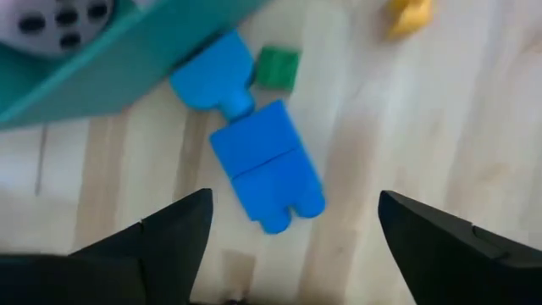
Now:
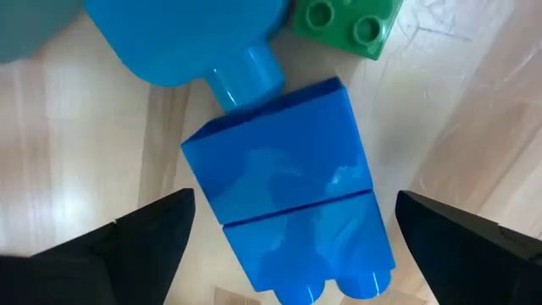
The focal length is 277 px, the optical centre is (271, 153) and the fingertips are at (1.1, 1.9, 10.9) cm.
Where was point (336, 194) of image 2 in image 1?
[285, 151]
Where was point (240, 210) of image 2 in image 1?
[240, 166]
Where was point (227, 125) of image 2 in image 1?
[231, 123]
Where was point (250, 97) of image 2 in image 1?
[238, 110]
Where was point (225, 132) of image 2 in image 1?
[231, 126]
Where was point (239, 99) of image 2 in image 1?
[234, 112]
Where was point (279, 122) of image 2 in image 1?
[253, 118]
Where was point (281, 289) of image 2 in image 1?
[265, 218]
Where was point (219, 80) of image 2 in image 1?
[224, 104]
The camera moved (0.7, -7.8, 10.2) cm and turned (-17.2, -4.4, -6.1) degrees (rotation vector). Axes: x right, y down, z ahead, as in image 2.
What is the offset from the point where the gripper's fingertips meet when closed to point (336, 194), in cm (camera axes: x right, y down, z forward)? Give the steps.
Same point in image 1: (285, 151)
Lens distortion: small
With the camera's turn undone = (285, 151) rotated by (17.2, 4.4, 6.1) degrees = (313, 68)
Parallax in y = 68 - 194 = -126 px
Pixels from centre = 68 - 153 = -85 px
Depth = (focal length * move down - pixels from centre * move ahead) / parallax = (277 * (-7.8) - (-85) * 10.2) / (-126) = (-2160.6 - (-867)) / (-126) = -1293.6 / (-126) = 10.3 cm
Right of the camera = (x - centre x) * depth / focal length = (336 - 271) * 10.3 / 277 = 2.4 cm
Down from the camera = (y - centre y) * depth / focal length = (194 - 153) * 10.3 / 277 = 1.5 cm
Offset = (right, down, depth) - fingertips = (2.4, 1.5, 10.3) - (1.1, 1.9, 10.9) = (1.3, -0.4, -0.6) cm
Between the fingers? yes
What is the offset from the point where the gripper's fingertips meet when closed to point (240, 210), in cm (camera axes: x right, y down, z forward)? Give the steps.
Same point in image 1: (240, 166)
Lens distortion: small
With the camera's turn undone = (240, 166) rotated by (17.2, 4.4, 6.1) degrees = (264, 79)
Parallax in y = 79 - 210 = -131 px
Pixels from centre = 79 - 153 = -74 px
Depth = (focal length * move down - pixels from centre * move ahead) / parallax = (277 * (-7.8) - (-74) * 10.2) / (-131) = (-2160.6 - (-754.8)) / (-131) = -1405.8 / (-131) = 10.7 cm
Right of the camera = (x - centre x) * depth / focal length = (240 - 271) * 10.7 / 277 = -1.2 cm
Down from the camera = (y - centre y) * depth / focal length = (210 - 153) * 10.7 / 277 = 2.2 cm
Offset = (right, down, depth) - fingertips = (-1.2, 2.2, 10.7) - (1.1, 1.9, 10.9) = (-2.3, 0.3, -0.2) cm
Between the fingers? maybe
